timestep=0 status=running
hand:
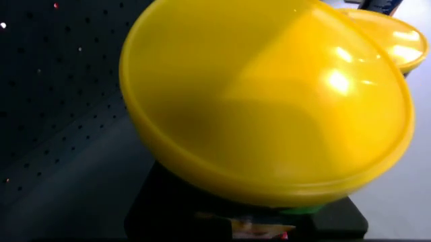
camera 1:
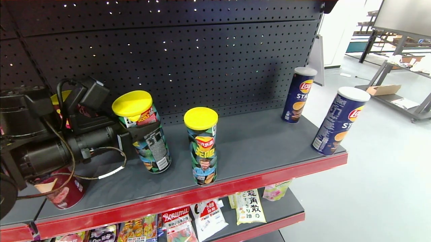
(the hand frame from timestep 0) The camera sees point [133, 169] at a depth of 321 millimeters.
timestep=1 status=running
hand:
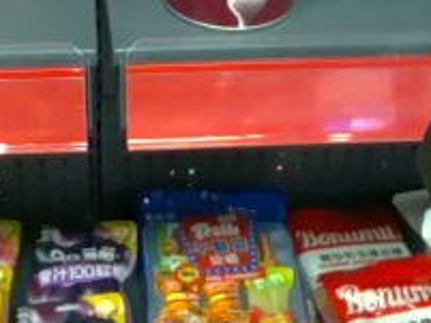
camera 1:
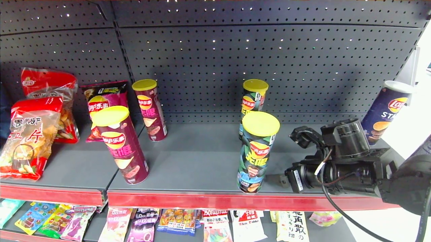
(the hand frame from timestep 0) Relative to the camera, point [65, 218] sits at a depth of 280 millimeters.
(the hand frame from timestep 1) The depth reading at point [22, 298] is 673 millimeters.
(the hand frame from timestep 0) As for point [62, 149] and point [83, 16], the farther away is point [62, 149].
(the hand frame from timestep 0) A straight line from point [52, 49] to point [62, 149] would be 139 millimeters long.
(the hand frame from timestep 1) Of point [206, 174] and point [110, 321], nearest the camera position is point [110, 321].
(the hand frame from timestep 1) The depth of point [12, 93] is 311 millimeters.
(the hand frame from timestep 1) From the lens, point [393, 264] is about 736 millimeters away.
